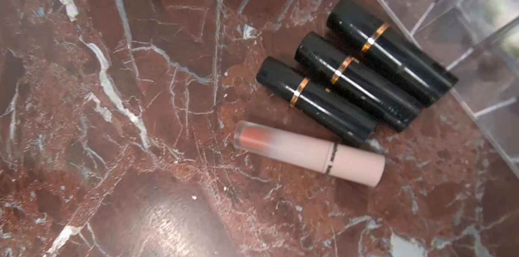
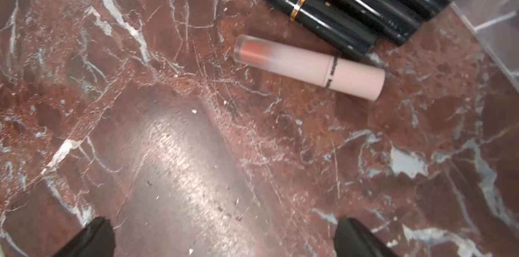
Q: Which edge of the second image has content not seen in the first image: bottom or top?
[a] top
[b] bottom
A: b
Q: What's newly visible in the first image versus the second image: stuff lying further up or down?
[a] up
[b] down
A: a
